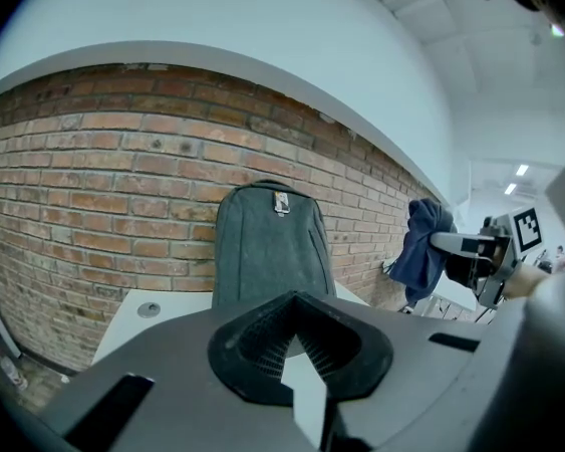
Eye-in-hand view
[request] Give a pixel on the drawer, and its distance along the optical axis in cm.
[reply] not in the image
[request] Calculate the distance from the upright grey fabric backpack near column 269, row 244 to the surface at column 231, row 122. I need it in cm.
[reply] 37.3 cm
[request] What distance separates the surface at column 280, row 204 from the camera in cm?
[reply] 41.0 cm
